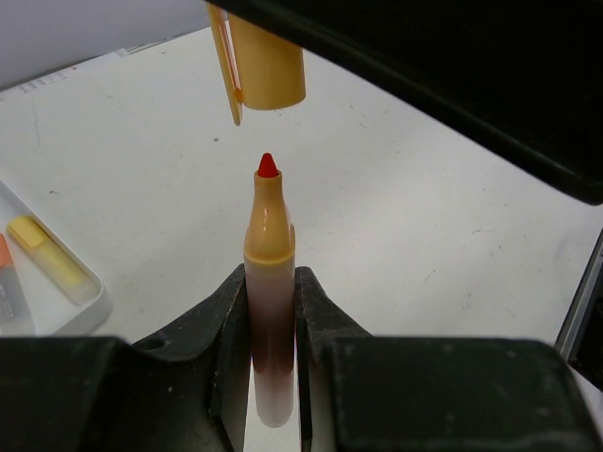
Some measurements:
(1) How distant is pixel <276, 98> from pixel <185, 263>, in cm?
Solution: ~35.5 centimetres
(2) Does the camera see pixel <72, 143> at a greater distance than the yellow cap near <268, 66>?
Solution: Yep
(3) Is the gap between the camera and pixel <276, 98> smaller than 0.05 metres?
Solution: Nope
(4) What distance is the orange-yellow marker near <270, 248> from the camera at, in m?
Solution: 0.102 metres or so.
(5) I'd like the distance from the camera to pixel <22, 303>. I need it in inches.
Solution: About 13.5 inches.
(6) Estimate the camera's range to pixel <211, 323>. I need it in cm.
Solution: It's roughly 8.8 centimetres from the lens.
